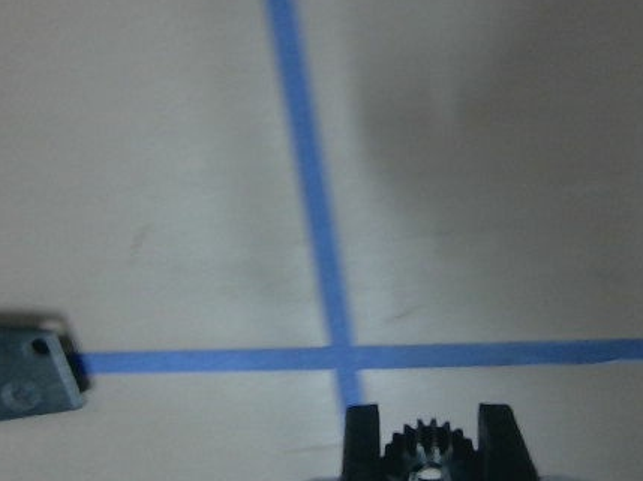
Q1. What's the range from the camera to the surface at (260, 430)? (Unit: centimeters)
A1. about 28.7 centimetres

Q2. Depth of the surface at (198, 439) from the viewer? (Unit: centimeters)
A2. about 29.3 centimetres

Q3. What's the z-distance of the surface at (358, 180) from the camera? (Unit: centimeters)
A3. about 24.4 centimetres

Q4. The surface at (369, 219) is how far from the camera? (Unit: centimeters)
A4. about 24.9 centimetres

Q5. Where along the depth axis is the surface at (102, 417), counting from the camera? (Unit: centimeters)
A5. about 29.6 centimetres

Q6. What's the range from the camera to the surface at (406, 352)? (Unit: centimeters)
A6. about 26.5 centimetres

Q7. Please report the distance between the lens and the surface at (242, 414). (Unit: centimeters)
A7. about 28.5 centimetres

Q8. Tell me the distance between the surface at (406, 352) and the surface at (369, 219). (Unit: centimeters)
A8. about 5.5 centimetres

